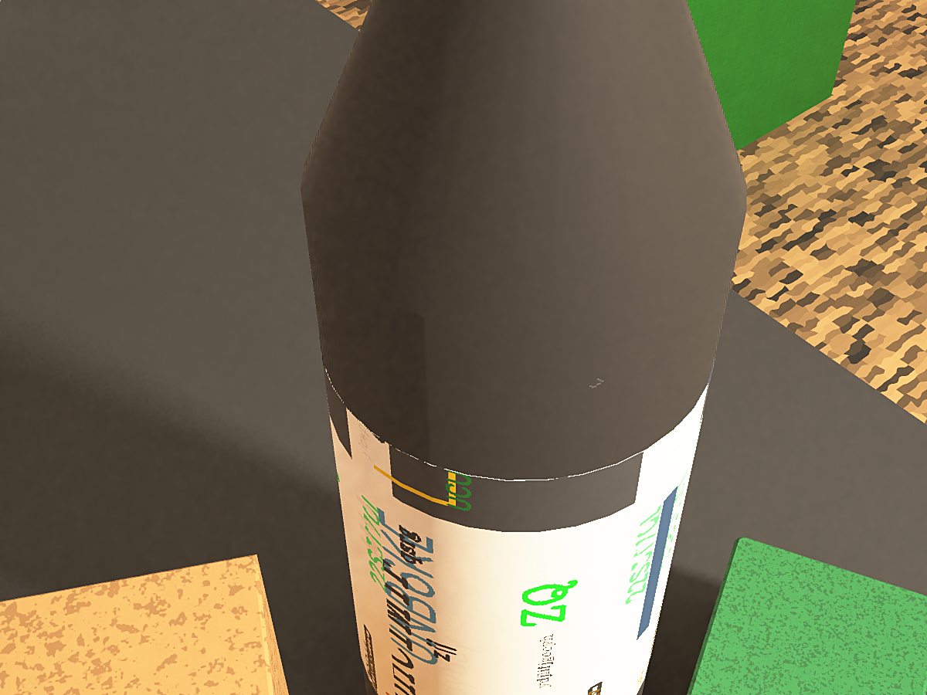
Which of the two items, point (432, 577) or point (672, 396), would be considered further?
point (432, 577)

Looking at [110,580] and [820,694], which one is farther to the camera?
[110,580]

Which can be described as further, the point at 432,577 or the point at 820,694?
the point at 820,694

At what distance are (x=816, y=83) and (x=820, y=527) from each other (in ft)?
4.930

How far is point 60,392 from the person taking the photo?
0.418 meters

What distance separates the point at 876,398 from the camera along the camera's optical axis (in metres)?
0.415

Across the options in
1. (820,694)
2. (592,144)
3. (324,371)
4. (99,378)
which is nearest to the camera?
(592,144)

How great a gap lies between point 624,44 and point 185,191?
362 mm

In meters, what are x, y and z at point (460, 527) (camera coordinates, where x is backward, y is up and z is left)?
(-0.215, -0.033, 0.000)

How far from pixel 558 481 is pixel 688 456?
0.122 ft

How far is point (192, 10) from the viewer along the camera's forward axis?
59.8 cm

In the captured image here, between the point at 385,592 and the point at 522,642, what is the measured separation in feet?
0.100

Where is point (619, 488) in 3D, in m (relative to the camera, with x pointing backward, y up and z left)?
(-0.211, -0.025, -0.028)

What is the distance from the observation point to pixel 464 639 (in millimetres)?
243

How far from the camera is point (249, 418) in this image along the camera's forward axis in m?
0.409

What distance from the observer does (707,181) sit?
182 millimetres

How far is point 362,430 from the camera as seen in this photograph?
0.698 feet

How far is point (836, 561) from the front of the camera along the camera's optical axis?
36.8cm

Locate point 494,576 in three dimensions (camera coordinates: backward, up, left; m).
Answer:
(-0.224, -0.043, -0.006)

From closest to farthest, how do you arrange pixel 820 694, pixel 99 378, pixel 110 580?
pixel 820 694 < pixel 110 580 < pixel 99 378

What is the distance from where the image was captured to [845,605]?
0.318 meters

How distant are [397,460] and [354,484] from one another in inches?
0.95

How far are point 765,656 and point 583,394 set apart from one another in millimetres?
152
